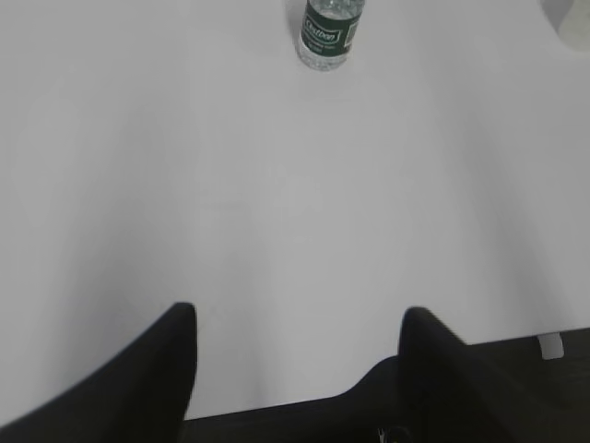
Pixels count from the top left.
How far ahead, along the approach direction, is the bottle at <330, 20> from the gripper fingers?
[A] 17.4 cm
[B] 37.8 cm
B
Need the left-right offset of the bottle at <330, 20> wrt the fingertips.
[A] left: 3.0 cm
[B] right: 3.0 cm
B
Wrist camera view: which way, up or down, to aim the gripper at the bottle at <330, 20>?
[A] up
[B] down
A
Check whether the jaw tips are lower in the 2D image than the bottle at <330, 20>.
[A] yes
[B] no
A
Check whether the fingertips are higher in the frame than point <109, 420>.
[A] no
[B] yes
B
